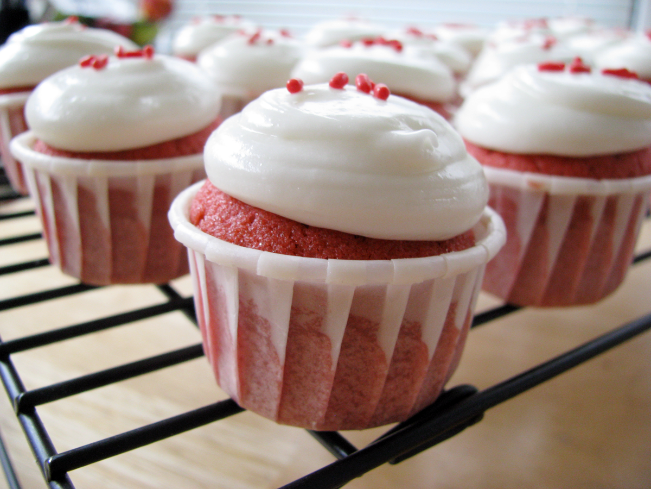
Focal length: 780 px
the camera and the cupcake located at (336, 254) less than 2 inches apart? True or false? False
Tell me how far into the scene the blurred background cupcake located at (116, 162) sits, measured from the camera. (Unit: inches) 6.0 inches
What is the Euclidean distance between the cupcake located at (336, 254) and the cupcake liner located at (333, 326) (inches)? 0.4 inches
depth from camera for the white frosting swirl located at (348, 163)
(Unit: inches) 4.3 inches
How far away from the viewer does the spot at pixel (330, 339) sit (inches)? 4.5 inches
